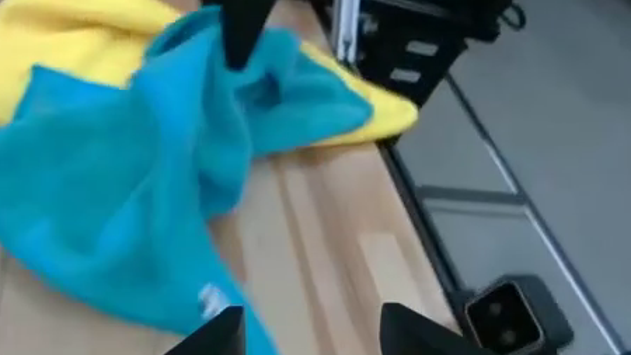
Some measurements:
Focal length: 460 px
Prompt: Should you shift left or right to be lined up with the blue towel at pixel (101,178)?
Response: Hmm, left.

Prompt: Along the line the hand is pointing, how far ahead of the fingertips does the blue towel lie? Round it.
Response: 17 centimetres.

